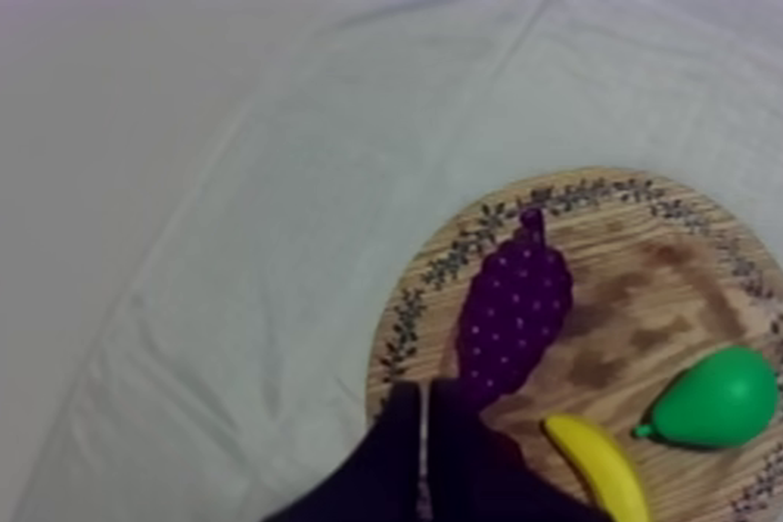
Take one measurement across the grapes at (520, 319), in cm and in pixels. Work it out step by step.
Real span: about 6.5 cm
Opposite edges: (471, 286), (553, 341)
Apparent span = sqrt((553 - 471)^2 + (341 - 286)^2) = 99 px
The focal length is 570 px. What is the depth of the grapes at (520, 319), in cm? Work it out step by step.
Depth = focal length * real span / apparent span = 570 * 6.5 / 99 = 37.4 cm
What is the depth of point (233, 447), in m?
0.438
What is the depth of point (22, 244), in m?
0.390
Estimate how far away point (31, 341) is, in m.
0.438
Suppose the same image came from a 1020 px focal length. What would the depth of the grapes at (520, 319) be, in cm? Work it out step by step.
Depth = focal length * real span / apparent span = 1020 * 6.5 / 99 = 67.0 cm
